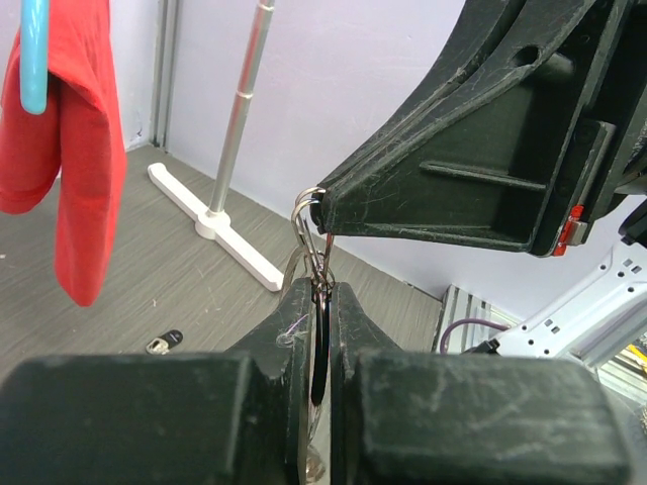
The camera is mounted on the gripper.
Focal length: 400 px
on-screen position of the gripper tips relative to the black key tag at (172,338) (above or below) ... above
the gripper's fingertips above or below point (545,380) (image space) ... above
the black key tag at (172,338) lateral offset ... 19.7 cm to the left
